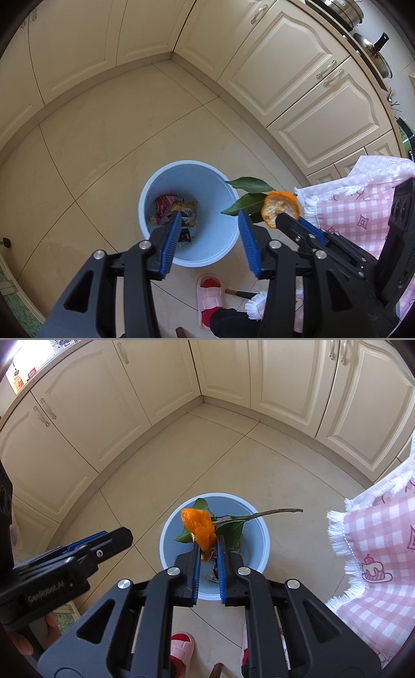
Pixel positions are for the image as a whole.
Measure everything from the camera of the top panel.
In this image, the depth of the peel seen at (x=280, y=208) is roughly 15.6 centimeters.
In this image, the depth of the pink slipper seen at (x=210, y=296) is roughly 45.6 centimeters.
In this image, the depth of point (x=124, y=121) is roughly 63.0 centimeters.
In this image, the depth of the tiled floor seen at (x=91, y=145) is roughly 52.6 centimeters.
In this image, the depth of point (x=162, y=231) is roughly 9.4 centimeters.
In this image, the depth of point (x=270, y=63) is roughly 62.2 centimeters.
